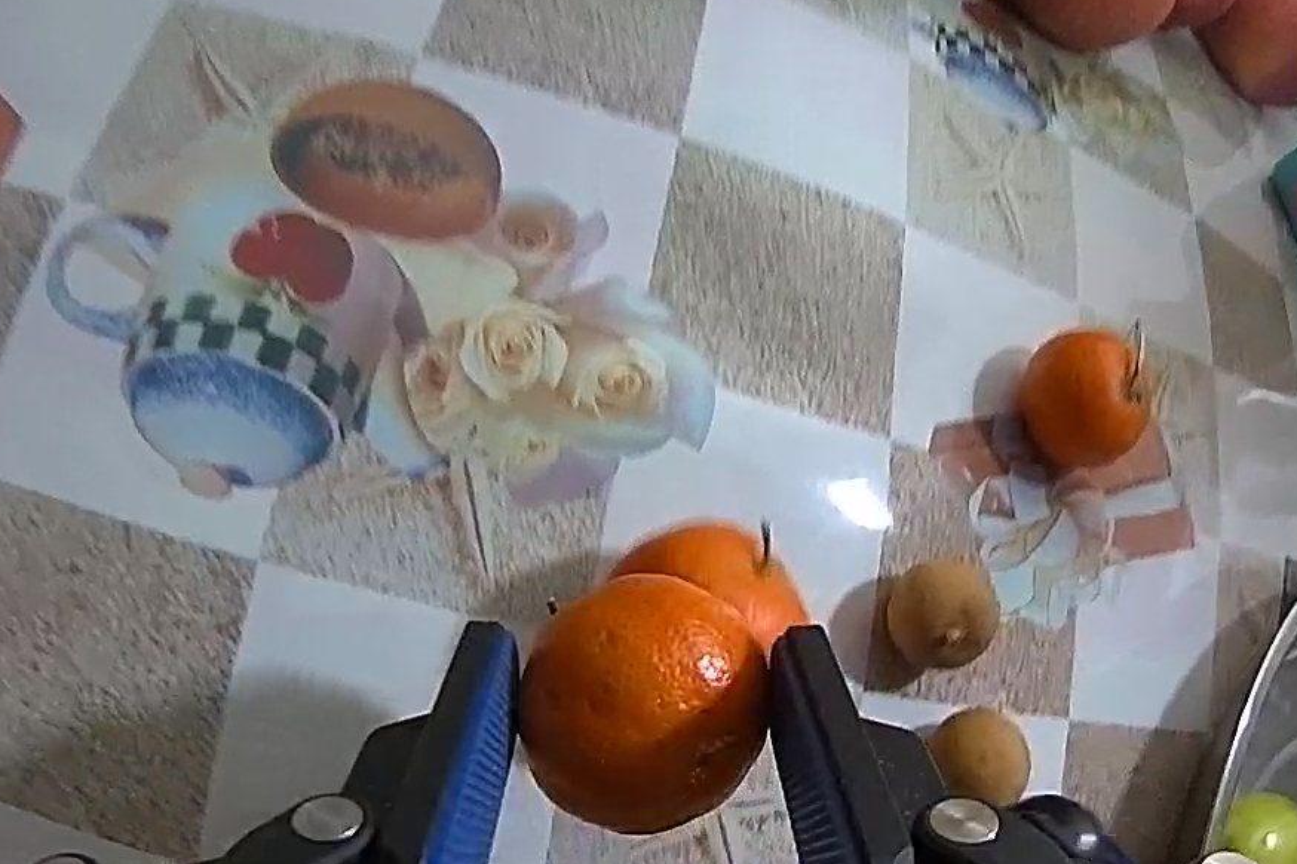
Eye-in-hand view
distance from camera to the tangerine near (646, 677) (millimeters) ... 110
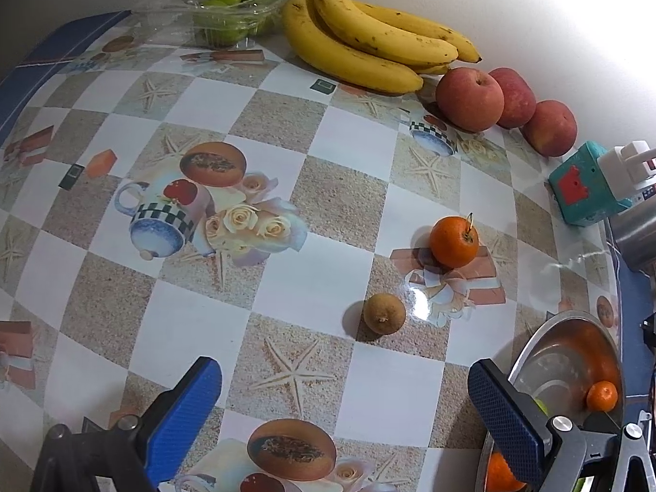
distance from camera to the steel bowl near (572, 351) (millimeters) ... 216
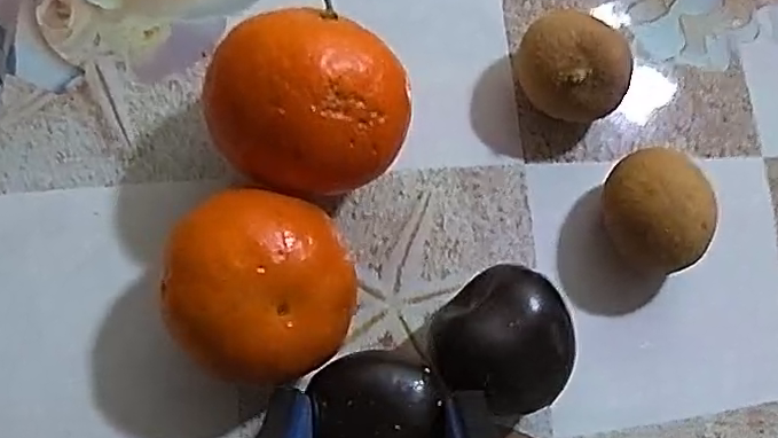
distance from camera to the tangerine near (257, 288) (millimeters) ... 115
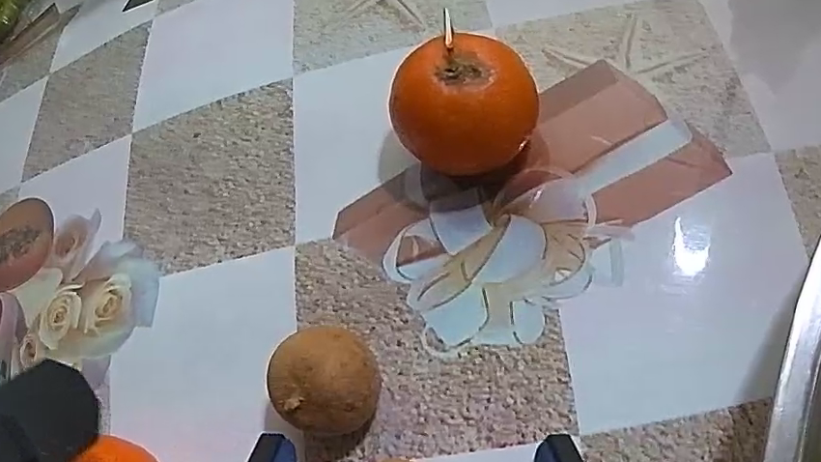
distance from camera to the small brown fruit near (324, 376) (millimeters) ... 121
